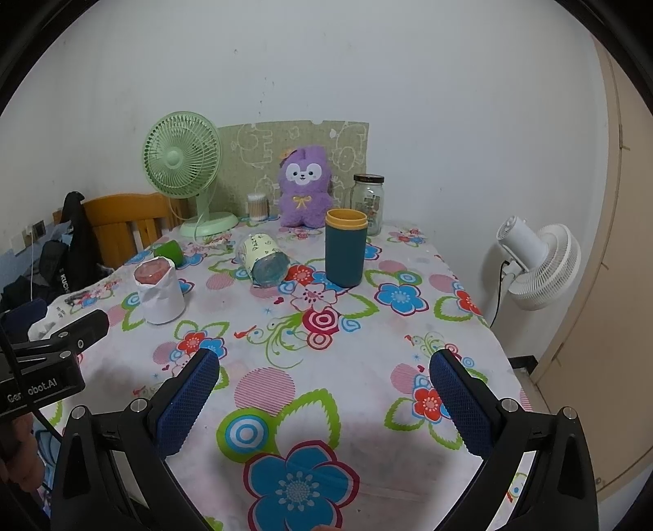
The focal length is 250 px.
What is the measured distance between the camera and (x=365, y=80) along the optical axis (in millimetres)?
518

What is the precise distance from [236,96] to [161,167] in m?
0.309

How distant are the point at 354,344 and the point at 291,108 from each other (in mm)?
630

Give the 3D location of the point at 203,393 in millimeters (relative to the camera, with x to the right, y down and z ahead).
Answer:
(-50, 47, 88)

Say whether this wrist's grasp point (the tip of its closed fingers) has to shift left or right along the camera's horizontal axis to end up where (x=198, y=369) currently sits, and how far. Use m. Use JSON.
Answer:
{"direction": "left", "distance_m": 0.052}

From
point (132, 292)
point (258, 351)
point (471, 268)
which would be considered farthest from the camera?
point (471, 268)

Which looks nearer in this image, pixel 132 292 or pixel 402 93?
pixel 132 292

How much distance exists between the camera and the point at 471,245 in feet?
2.361

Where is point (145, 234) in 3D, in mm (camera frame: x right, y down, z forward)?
(-658, -162, 739)

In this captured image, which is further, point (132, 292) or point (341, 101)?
point (341, 101)

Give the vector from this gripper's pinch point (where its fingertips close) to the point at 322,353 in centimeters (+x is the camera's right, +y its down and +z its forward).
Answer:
(-0.4, 4.4, 13.5)

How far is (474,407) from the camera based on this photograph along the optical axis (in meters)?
0.066

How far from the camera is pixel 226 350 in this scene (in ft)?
0.855

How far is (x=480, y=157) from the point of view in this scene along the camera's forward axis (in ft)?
1.925

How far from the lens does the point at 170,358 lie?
240 millimetres

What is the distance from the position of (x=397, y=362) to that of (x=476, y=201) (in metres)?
0.652

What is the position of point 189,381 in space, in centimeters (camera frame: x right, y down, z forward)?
(-5.1, 3.8, 7.8)

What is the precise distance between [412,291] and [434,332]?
0.097 metres

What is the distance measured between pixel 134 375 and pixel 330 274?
31.0 centimetres

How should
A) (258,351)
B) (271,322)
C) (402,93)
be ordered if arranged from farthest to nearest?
1. (402,93)
2. (271,322)
3. (258,351)

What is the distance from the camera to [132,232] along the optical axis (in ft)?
2.495

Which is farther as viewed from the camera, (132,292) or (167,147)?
(167,147)

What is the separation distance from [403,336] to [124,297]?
1.477ft

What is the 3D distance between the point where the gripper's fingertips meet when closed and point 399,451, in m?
0.124

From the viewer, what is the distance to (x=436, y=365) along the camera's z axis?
0.102 m

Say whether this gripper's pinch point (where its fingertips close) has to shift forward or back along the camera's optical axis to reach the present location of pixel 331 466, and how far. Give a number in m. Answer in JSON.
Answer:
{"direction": "forward", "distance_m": 0.025}

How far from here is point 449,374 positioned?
0.290 ft
